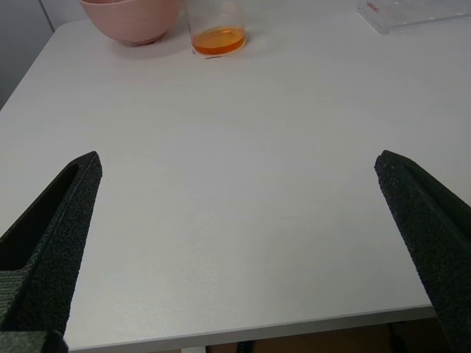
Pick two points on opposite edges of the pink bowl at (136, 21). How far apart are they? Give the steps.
Real span ≈ 12.5 cm
Edge pixels: (86, 12), (178, 12)
Apparent span = 178 − 86 = 92 px
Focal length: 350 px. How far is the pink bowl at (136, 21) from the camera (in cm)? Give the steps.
Depth = focal length × real span / apparent span = 350 × 12.5 / 92 = 47.6 cm
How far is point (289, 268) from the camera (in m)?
0.23
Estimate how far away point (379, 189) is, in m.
0.27
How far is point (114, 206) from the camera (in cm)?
29.6
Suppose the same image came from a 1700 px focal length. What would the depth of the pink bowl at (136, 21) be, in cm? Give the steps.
Depth = focal length × real span / apparent span = 1700 × 12.5 / 92 = 231.0 cm
